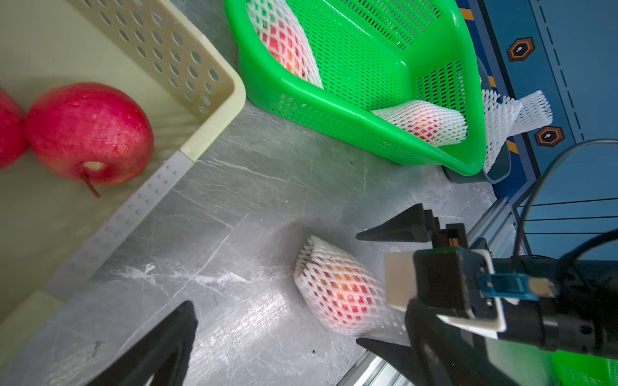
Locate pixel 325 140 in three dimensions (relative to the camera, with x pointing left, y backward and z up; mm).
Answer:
(-31, -291, 62)

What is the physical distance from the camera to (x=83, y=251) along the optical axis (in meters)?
0.10

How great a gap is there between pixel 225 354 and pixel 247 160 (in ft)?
0.56

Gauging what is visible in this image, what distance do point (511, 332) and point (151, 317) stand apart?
0.27m

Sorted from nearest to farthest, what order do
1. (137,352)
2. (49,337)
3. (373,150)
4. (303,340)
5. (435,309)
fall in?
(137,352), (435,309), (49,337), (303,340), (373,150)

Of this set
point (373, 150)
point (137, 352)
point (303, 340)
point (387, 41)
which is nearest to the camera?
point (137, 352)

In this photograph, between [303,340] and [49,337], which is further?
[303,340]

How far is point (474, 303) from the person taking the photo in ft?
0.40

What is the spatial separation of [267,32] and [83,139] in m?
0.15

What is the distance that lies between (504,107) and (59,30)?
1.733 feet

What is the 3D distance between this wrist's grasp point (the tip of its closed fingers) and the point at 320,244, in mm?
123

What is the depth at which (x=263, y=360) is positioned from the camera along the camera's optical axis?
20.7 cm

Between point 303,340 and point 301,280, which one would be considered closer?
point 301,280

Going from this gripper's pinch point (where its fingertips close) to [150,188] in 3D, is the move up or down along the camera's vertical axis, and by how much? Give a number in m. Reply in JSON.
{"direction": "up", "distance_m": 0.051}

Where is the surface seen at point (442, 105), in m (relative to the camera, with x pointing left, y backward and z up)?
(-0.236, -0.363, 0.133)

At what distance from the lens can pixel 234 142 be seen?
225mm

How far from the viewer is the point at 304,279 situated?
0.20m

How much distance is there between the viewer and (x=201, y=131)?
13.0 cm

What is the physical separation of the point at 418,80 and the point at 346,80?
17.6 centimetres

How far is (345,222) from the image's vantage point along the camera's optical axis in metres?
0.29

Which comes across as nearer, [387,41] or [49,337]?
[49,337]

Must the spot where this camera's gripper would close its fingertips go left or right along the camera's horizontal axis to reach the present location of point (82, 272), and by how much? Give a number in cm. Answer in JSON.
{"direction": "left", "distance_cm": 9.8}

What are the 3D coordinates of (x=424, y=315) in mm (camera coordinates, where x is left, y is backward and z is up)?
(-48, -85, -47)

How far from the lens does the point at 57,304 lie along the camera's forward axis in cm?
9.1

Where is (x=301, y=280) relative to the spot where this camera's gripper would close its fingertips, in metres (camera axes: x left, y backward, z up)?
(0.001, -0.112, -0.031)

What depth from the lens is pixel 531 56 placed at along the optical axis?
1.578ft

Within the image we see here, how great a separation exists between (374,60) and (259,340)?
410 mm
